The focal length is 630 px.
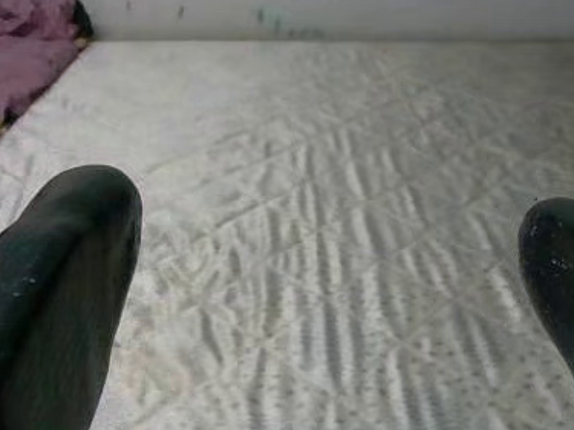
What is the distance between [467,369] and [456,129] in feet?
1.78

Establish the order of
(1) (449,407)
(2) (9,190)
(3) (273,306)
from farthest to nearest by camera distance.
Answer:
(2) (9,190) → (3) (273,306) → (1) (449,407)

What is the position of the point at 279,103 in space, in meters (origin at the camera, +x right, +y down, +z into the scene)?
(-0.014, -0.203, 1.114)

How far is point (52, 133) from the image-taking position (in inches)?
39.70

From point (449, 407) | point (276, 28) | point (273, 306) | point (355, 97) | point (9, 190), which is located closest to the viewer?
point (449, 407)

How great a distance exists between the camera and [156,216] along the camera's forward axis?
807mm

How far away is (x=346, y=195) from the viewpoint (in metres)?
0.85

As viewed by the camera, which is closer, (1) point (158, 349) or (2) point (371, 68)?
(1) point (158, 349)

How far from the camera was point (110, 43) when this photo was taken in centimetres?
139.1

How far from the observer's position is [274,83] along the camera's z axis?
3.946 ft

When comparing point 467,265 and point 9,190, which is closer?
point 467,265

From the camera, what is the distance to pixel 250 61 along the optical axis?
51.33 inches

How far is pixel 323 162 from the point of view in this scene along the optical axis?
3.051ft

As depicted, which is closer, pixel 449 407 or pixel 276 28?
pixel 449 407

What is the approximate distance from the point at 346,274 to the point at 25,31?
3.206 feet

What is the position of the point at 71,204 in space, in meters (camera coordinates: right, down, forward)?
(-0.029, -0.001, 0.083)

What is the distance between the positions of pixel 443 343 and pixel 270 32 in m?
1.01

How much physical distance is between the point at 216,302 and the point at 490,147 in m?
0.54

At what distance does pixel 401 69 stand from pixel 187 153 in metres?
0.54

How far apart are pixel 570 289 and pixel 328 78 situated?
1.17 m

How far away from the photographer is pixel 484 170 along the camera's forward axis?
0.92 meters

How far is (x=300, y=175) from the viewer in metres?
0.90

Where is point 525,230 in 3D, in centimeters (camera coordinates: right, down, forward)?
(3.9, 0.2, 10.1)
